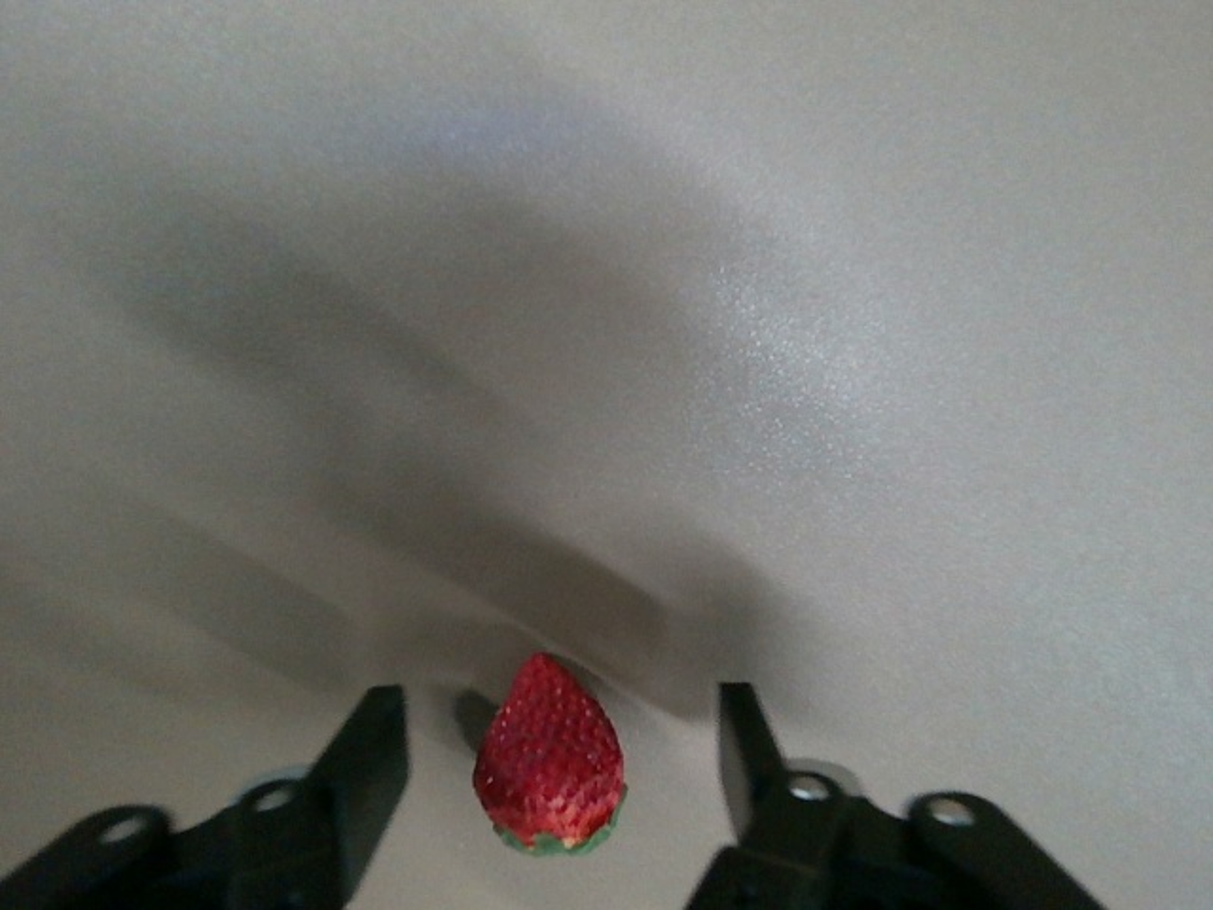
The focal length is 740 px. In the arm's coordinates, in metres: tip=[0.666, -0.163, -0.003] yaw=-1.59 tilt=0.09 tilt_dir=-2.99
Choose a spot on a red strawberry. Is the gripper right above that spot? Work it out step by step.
Red strawberry: pixel (550, 763)
Spot straight below the gripper: (562, 725)
Offset right in the image ≈ -0.001 m
Offset up in the image ≈ 0.009 m, ignoring height (the point only appears below the landing spot because of the viewpoint)
Image right, in the arm's axes = (cos(yaw), sin(yaw)) = (cos(-1.59), sin(-1.59)) = (-0.019, -1.000)
Image up, in the arm's axes = (-sin(yaw), cos(yaw)) = (1.000, -0.019)
Move = offset right * image right + offset up * image up = -0.001 * (-0.019, -1.000) + 0.009 * (1.000, -0.019) = (0.009, 0.001) m
Goal = tip + move = (0.666, -0.163) + (0.009, 0.001) = (0.675, -0.162) m
Distance to move = sqrt(0.009^2 + 0.001^2) = 0.009 m
Lined up (within 0.02 m)? 0.009 < 0.02, so yes
